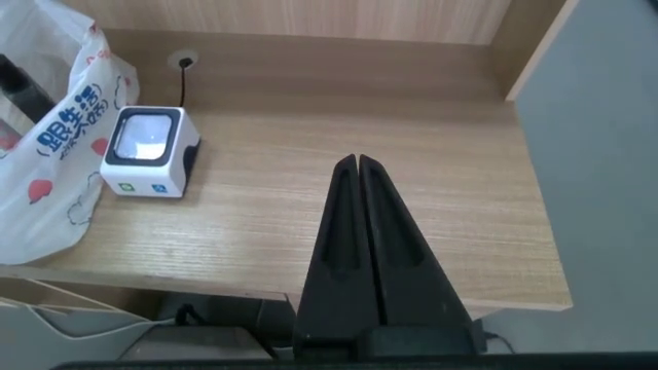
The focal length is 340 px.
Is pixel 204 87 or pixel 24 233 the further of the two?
pixel 204 87

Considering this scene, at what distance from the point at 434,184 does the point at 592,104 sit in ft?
5.270

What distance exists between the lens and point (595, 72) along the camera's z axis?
1.703 metres

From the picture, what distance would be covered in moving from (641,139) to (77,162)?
2018 millimetres

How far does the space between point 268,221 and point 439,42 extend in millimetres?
477

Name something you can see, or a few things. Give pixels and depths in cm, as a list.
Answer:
- bag (46,195): 39.4 cm

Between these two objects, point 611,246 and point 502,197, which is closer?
point 502,197

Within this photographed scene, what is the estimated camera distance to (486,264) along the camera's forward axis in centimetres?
42.9

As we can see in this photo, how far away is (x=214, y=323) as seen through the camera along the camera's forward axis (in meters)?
1.043

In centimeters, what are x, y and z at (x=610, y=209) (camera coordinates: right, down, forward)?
(110.2, 10.1, 131.0)

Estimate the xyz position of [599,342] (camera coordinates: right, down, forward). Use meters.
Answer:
(0.860, 0.506, 1.061)

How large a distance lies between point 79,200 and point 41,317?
3.070 feet

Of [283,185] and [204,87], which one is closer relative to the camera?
[283,185]

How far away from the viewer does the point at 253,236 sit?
1.446 ft

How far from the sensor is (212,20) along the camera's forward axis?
2.096 feet

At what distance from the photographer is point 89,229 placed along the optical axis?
0.444m

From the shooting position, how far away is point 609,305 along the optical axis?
1122mm

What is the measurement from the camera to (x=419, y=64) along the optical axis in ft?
2.026
